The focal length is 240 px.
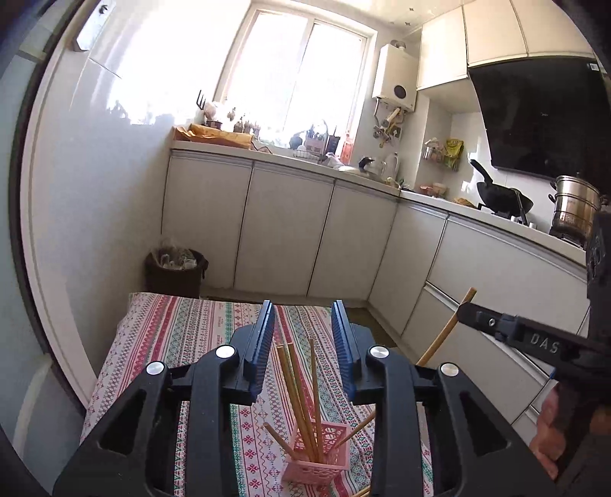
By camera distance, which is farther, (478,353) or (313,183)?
(313,183)

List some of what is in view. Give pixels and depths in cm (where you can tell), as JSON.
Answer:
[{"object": "chopstick", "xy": [446, 329], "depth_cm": 16.5}, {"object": "patterned tablecloth", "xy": [183, 332], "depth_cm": 47.0}, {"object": "pink lattice holder", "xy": [316, 454]}, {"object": "dark waste bin", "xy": [173, 274], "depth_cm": 79.9}, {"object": "wok", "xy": [500, 195], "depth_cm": 74.7}]

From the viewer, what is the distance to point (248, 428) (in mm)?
302

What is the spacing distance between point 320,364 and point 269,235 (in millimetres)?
734

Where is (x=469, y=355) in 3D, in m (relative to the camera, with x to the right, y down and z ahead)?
(0.615, 0.396, 0.662)

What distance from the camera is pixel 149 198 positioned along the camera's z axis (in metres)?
0.77

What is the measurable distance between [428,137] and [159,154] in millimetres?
1654

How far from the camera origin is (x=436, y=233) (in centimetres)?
94.4

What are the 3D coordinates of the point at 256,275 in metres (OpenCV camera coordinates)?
(-0.247, 0.127, 1.175)

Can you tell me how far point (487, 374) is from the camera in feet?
1.82

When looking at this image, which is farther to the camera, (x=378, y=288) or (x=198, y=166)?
(x=378, y=288)

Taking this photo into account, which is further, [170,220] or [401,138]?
[401,138]

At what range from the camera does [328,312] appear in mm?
722

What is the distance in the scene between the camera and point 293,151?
1475 millimetres

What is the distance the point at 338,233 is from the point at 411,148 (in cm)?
95.9

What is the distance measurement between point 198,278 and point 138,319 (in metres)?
0.46

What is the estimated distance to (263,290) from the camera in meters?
1.21

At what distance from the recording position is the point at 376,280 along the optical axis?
1.36 metres
